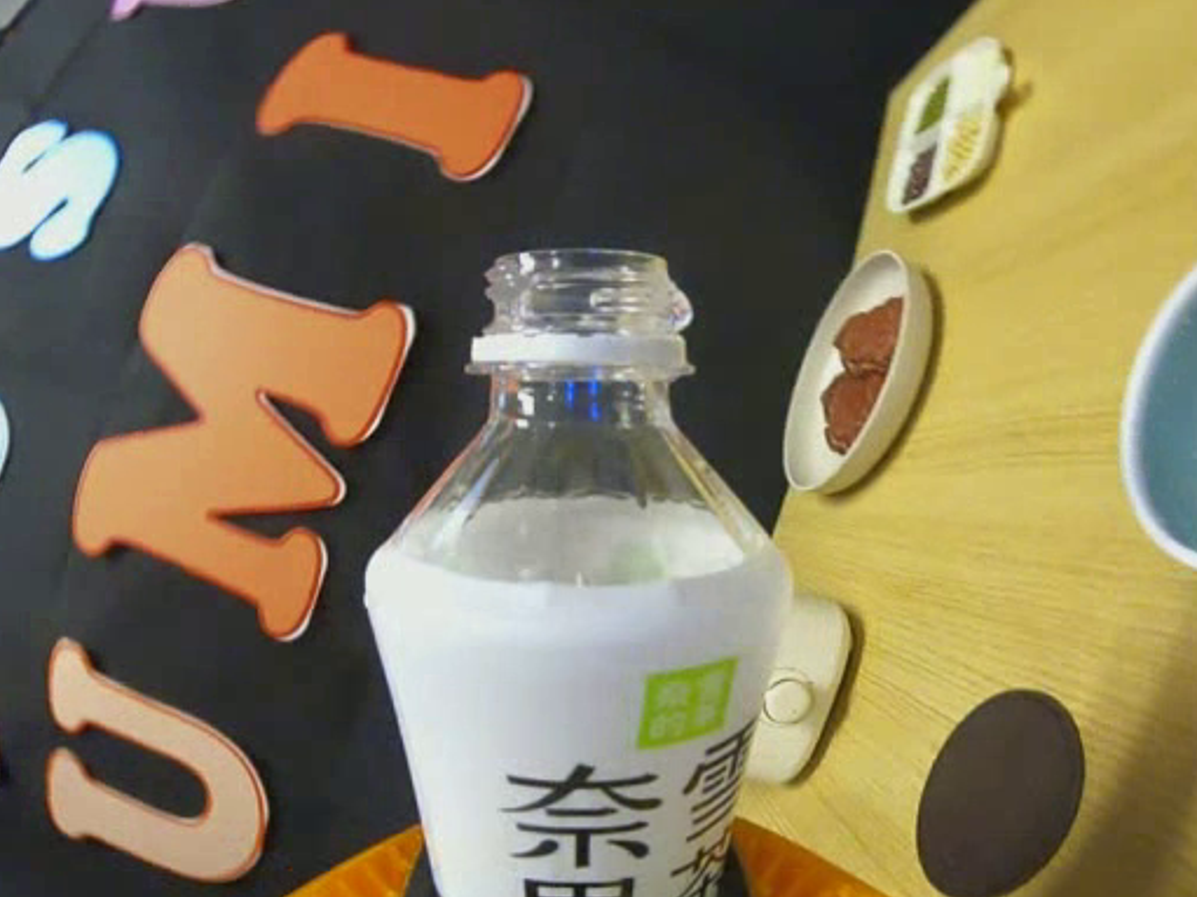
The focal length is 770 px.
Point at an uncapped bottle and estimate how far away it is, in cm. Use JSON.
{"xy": [579, 736], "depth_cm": 8.5}
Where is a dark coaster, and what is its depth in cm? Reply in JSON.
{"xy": [1001, 795], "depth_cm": 22.1}
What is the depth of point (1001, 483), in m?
0.32
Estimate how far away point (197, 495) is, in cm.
67.1
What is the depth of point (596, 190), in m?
0.69
